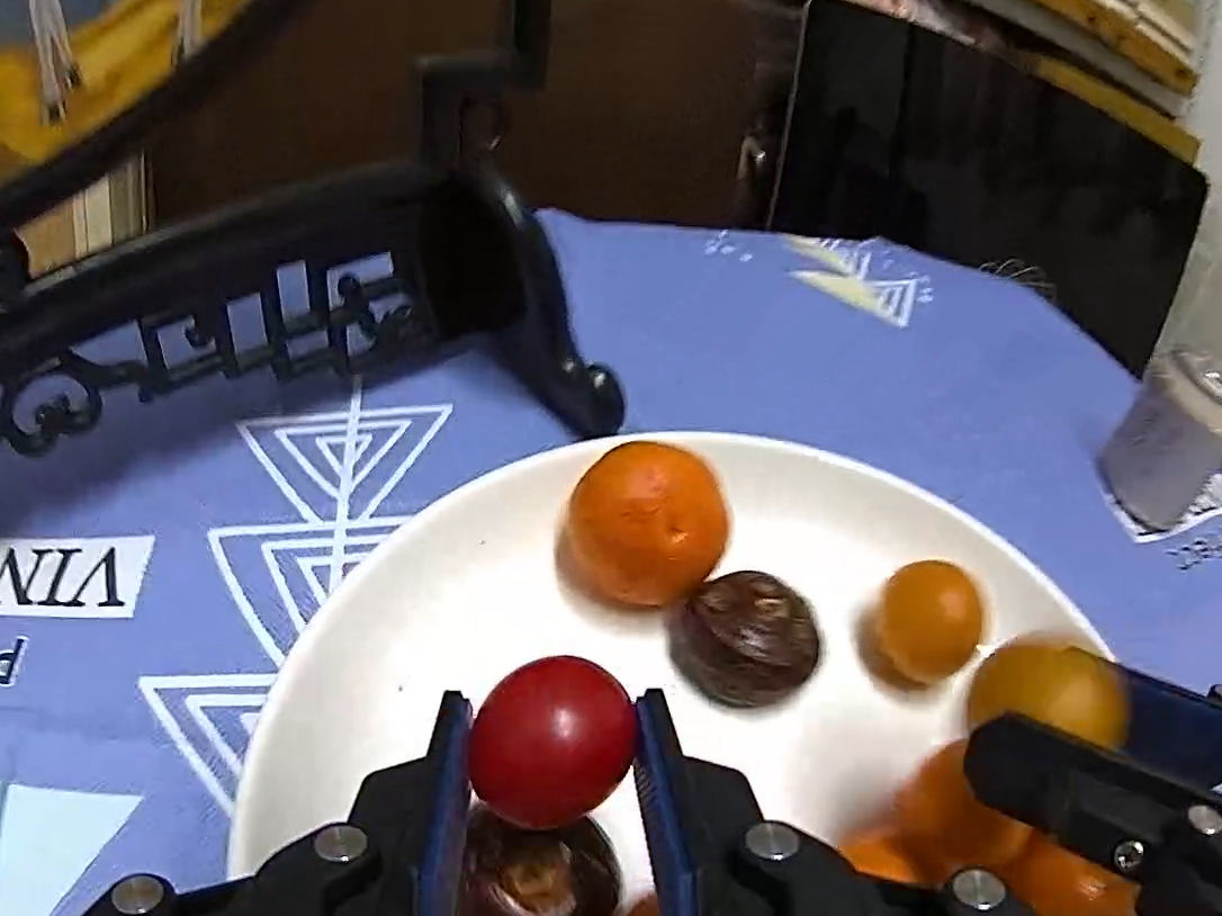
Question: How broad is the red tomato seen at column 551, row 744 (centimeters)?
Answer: 3.1

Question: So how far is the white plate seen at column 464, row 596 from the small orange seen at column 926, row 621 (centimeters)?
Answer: 13.1

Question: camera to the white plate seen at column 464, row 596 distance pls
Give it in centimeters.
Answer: 18.6

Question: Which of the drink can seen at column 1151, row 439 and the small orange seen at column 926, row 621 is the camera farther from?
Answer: drink can

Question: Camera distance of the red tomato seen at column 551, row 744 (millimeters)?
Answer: 107

